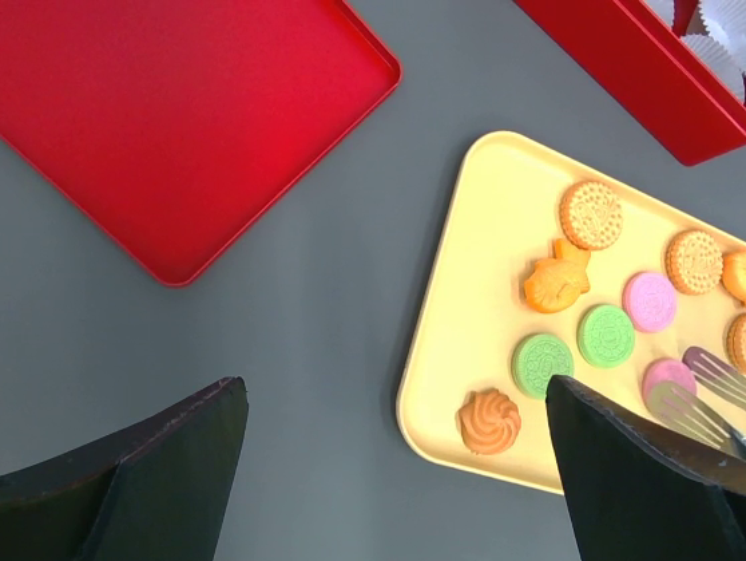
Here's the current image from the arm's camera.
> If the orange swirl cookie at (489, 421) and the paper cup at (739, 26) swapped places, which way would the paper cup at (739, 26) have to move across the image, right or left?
left
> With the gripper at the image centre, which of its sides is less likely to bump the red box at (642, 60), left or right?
left
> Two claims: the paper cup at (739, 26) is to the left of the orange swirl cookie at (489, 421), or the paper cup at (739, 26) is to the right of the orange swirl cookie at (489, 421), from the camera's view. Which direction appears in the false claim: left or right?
left
